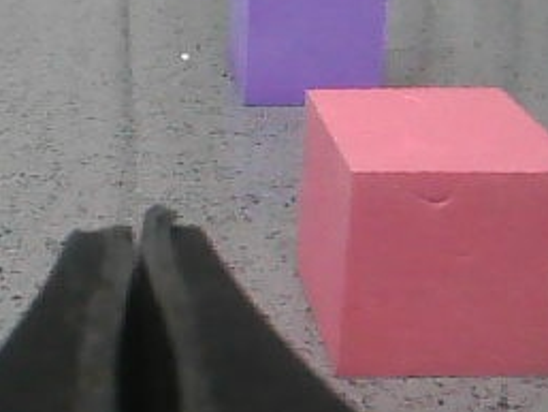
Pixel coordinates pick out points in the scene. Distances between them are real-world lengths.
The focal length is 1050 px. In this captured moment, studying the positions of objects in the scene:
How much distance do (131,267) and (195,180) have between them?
302mm

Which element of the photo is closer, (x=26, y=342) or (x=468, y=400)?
(x=26, y=342)

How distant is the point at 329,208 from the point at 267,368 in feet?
0.71

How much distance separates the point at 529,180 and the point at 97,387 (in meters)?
0.21

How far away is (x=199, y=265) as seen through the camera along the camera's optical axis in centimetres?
10.2

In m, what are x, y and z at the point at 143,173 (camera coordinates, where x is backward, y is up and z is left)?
(-0.405, 0.012, 0.050)

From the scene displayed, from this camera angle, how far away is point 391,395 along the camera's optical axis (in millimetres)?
294

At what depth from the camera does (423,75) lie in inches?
20.70

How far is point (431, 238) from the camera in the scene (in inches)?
11.22

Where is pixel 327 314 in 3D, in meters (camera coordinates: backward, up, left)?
(-0.308, -0.030, -0.014)

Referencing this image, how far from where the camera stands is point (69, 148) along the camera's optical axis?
1.386ft

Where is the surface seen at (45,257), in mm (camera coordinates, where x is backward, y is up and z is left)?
(-344, -17, 75)

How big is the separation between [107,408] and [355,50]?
401mm

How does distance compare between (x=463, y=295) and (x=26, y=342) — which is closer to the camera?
(x=26, y=342)

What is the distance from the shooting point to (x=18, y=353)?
85mm

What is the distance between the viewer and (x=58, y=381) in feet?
0.27

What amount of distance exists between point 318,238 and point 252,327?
0.745ft

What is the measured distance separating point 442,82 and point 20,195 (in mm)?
228

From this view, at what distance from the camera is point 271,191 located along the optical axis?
399 mm

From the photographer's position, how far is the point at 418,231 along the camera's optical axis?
284 millimetres
